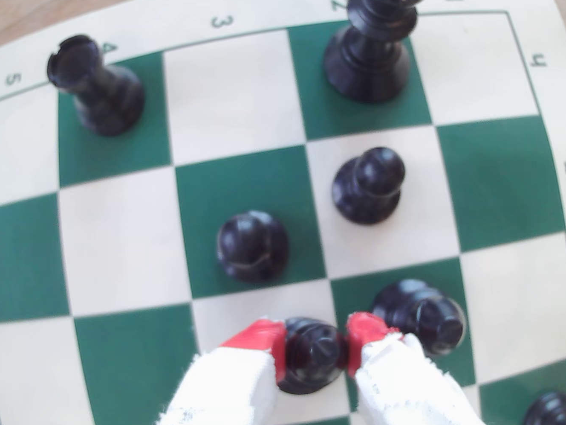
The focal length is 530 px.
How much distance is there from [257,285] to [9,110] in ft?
0.332

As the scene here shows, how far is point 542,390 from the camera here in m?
0.132

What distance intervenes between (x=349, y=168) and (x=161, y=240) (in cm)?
5.4

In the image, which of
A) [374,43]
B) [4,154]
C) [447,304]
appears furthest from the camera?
[4,154]

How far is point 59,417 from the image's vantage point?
0.441 ft

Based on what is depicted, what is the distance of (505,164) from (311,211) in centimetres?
5.9

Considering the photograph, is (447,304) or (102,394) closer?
(447,304)

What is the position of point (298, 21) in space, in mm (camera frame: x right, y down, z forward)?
(4, -58, 152)

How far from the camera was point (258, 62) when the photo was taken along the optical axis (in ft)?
0.491

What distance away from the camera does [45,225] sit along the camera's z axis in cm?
14.4

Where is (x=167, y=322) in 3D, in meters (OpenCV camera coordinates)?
(-0.032, 0.030, 0.139)

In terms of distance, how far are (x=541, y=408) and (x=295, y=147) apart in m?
0.105

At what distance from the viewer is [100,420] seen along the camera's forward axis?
5.29 inches

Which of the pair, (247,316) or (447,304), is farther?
(247,316)

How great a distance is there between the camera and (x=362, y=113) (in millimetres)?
146

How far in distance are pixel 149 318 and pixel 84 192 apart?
0.136ft

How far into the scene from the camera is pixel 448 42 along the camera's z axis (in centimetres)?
14.9

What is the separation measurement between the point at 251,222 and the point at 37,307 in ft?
0.252

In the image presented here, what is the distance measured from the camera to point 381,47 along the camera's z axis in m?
0.129

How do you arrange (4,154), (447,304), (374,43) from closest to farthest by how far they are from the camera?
(447,304), (374,43), (4,154)

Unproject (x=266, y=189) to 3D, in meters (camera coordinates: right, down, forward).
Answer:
(-0.004, -0.006, 0.144)

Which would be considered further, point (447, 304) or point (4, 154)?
point (4, 154)

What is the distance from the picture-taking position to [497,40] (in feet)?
0.490
